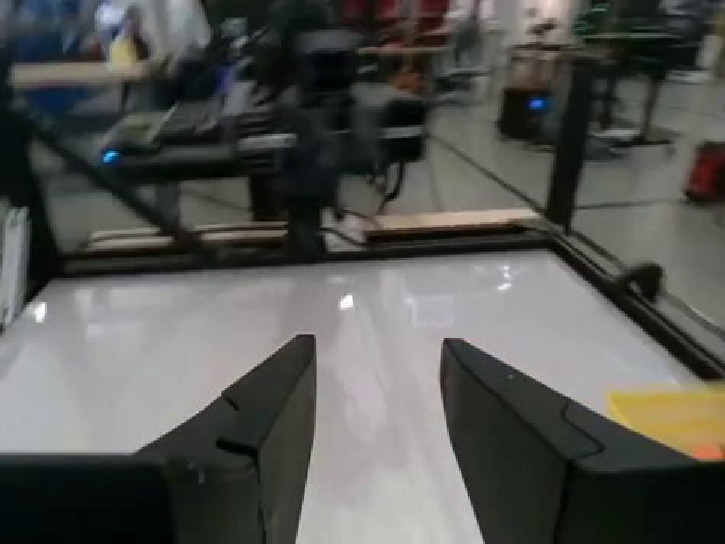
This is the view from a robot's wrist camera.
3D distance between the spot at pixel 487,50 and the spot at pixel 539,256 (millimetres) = 3654
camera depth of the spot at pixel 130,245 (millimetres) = 704
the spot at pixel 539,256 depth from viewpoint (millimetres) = 769
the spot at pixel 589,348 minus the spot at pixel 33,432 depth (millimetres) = 156
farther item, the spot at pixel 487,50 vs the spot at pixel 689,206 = spot at pixel 487,50
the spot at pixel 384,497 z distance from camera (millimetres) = 375
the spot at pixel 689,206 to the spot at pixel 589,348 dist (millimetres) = 3393
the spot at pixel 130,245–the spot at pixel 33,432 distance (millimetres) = 351
